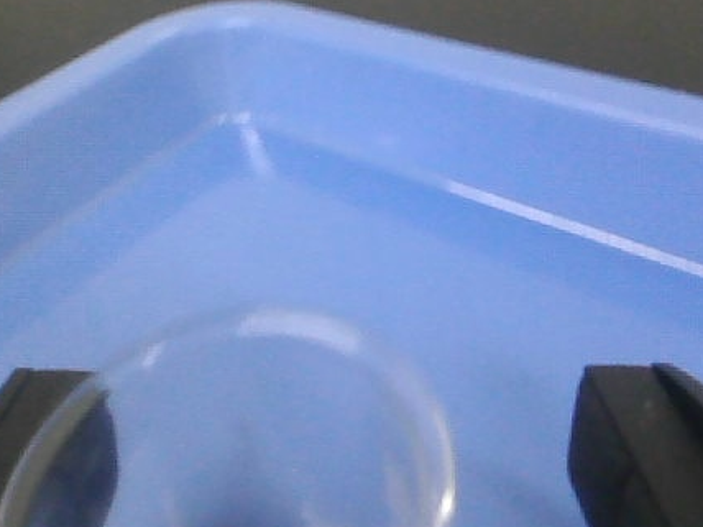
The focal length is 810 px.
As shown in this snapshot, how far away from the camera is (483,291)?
19.9 cm

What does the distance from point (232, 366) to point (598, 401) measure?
56mm

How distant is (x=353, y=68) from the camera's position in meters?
0.23

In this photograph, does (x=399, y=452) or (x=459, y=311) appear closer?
(x=399, y=452)

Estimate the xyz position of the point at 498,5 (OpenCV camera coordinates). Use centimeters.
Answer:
(5.8, -10.3, 31.8)

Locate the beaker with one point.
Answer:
(225, 483)

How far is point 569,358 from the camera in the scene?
18.2 cm

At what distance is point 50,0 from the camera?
0.35 metres

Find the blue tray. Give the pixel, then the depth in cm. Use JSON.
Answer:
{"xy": [312, 137], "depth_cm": 24.0}

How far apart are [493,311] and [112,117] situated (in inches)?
4.74

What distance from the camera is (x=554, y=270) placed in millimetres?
201

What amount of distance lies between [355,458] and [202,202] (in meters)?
0.11

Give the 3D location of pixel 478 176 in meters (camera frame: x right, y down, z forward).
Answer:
(0.034, -0.023, 0.213)

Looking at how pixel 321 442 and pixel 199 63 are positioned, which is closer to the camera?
pixel 321 442

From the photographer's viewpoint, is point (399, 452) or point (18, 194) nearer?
point (399, 452)

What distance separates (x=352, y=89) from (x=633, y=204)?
0.08 metres

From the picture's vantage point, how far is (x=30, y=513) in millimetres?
83

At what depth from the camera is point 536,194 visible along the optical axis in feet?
0.67

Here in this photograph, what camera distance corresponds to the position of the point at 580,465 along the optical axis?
0.11 m
